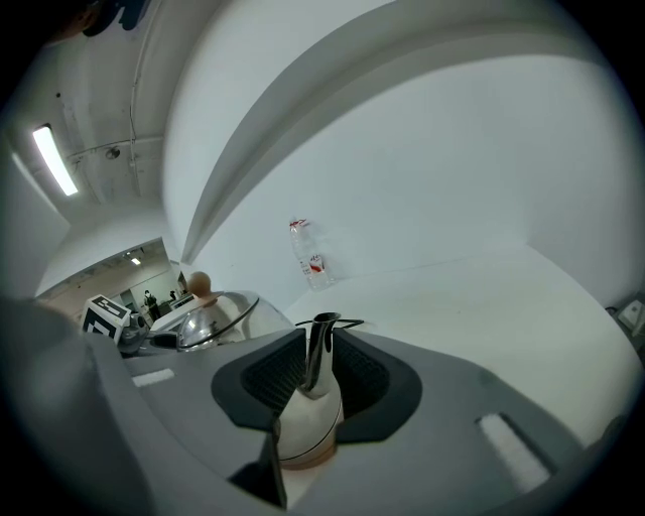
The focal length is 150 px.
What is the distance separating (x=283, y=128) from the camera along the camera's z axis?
496 millimetres

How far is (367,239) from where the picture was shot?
50.0cm

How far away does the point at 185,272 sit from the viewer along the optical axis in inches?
96.87

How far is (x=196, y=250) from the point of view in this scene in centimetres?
174.8

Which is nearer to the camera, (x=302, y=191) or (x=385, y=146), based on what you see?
(x=385, y=146)

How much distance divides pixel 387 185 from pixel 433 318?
14.40 inches

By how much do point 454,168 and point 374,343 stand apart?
469 millimetres

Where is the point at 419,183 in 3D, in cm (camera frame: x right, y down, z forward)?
(26.5, -19.9, 35.5)

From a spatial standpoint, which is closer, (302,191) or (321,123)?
(321,123)

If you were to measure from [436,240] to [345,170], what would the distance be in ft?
1.160

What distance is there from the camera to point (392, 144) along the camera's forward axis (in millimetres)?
351

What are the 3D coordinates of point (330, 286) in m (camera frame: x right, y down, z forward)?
(0.027, 0.122, 0.595)

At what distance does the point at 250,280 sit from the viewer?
1067 mm

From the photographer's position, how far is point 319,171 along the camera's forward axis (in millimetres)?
497

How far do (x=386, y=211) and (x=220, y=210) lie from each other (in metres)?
1.117

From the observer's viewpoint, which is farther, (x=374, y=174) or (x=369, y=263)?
(x=369, y=263)

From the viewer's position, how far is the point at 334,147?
43.8 cm

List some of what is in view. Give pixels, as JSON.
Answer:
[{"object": "narrow spout", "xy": [317, 363]}]
